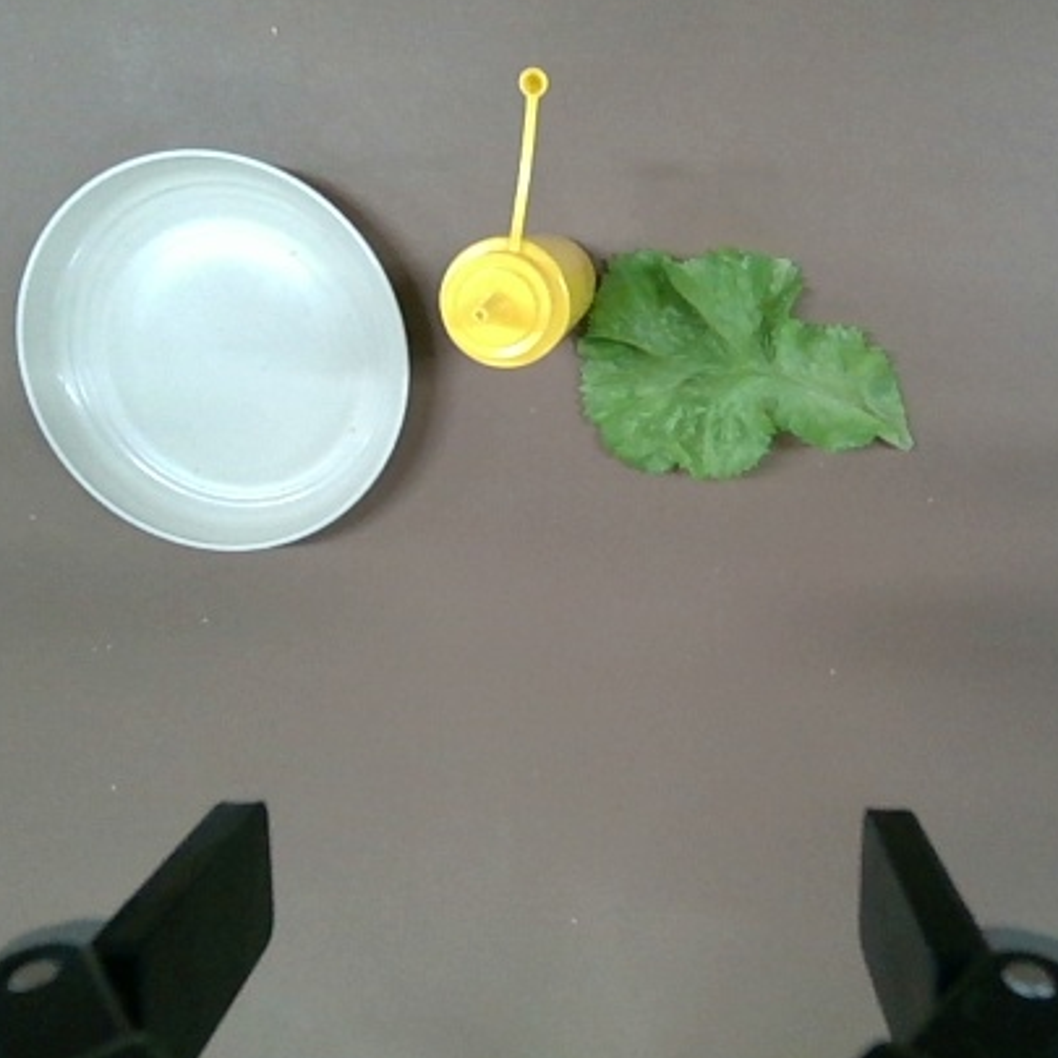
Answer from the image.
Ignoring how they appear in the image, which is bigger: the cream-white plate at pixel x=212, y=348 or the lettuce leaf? the cream-white plate
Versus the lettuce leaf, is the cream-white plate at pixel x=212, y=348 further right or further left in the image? left
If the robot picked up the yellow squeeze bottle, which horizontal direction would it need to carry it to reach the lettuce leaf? right
